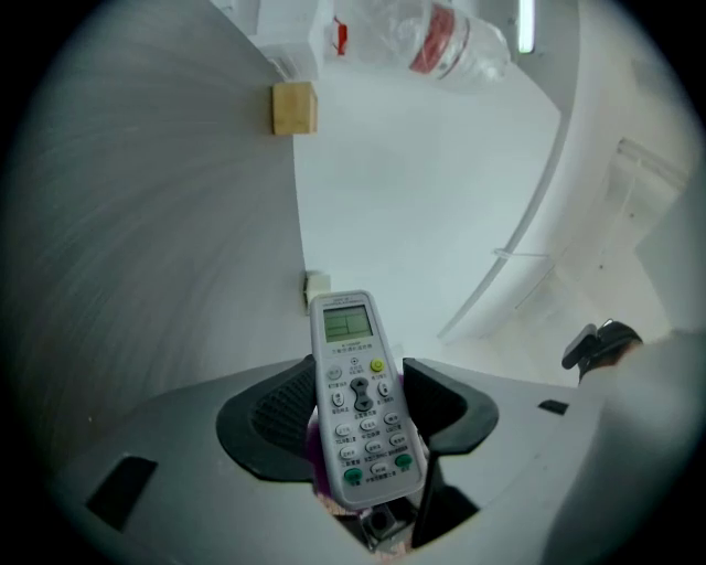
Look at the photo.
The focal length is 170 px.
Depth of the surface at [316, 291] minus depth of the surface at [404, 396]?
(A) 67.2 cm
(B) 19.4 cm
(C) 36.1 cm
(A)

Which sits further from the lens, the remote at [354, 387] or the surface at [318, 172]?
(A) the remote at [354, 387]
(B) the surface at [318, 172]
(B)

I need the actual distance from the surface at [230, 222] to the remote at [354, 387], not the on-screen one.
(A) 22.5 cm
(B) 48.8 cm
(A)

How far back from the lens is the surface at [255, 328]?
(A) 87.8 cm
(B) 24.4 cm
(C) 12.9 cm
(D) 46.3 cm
(B)

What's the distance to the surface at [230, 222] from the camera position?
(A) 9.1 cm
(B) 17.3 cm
(B)

